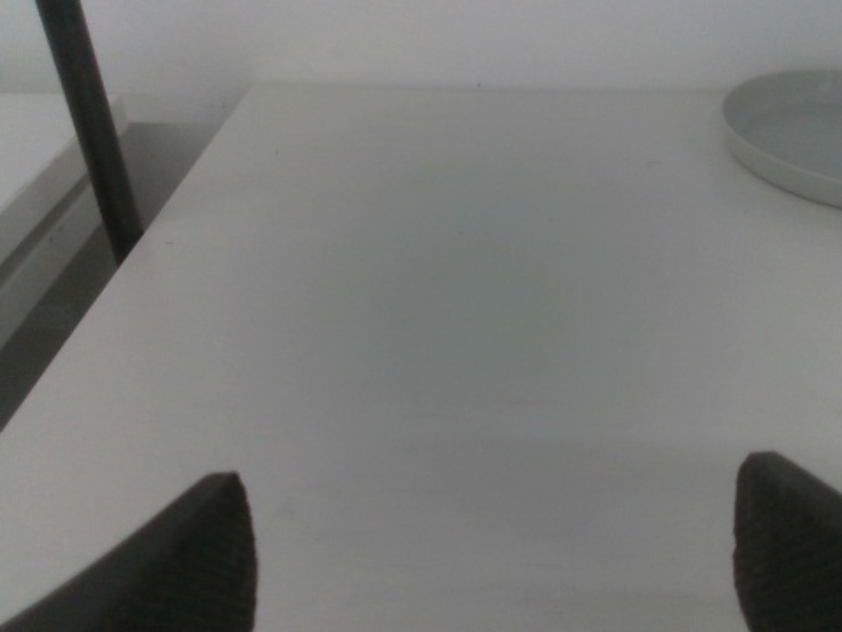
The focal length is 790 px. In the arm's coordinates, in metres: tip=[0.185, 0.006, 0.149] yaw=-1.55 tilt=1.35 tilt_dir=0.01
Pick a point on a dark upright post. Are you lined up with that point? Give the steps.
Dark upright post: pixel (86, 122)
Spot straight below the gripper: below the picture
Gap right in the picture ≈ -0.189 m
Gap up in the picture ≈ 0.300 m
Picture right, in the arm's axes = (cos(yaw), sin(yaw)) = (cos(-1.55), sin(-1.55)) = (0.021, -1.000)
Picture up, in the arm's axes = (-sin(yaw), cos(yaw)) = (1.000, 0.021)
Move = gap right × picture right + gap up × picture up = -0.189 × (0.021, -1.000) + 0.300 × (1.000, 0.021) = (0.296, 0.195) m
Goal = tip + move = (0.185, 0.006) + (0.296, 0.195) = (0.481, 0.201) m
Distance to move = √(0.296² + 0.195²) = 0.354 m
Lined up (within 0.02 m)? 0.354 ≥ 0.02, so no
